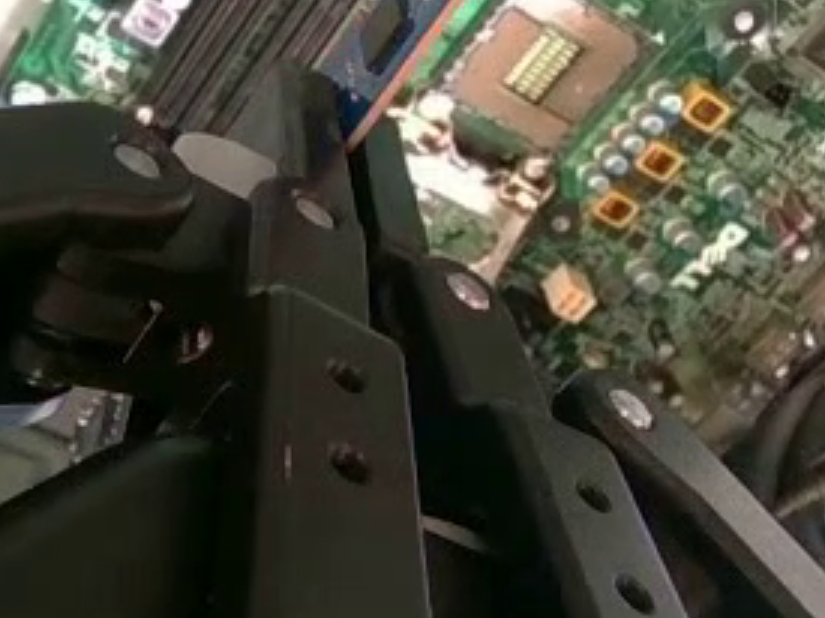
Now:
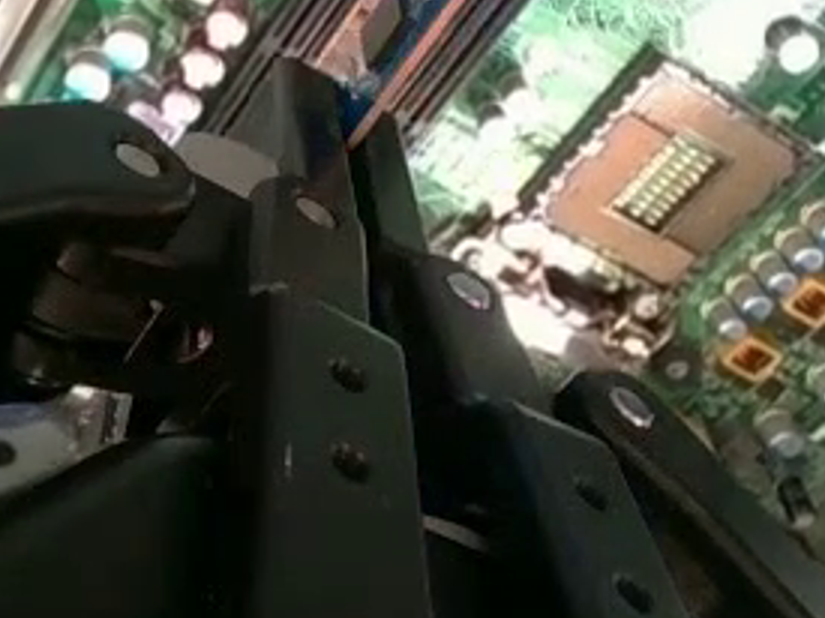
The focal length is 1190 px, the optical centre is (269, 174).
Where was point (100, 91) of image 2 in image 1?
out of view
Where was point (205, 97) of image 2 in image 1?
out of view
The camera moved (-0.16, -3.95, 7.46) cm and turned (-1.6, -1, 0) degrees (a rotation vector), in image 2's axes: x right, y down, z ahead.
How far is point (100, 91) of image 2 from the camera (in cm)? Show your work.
In image 1: out of view, so can't triangulate
Depth by eye: about 21.6 cm
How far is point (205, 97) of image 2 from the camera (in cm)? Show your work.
In image 1: out of view, so can't triangulate
Depth by eye: about 21.5 cm
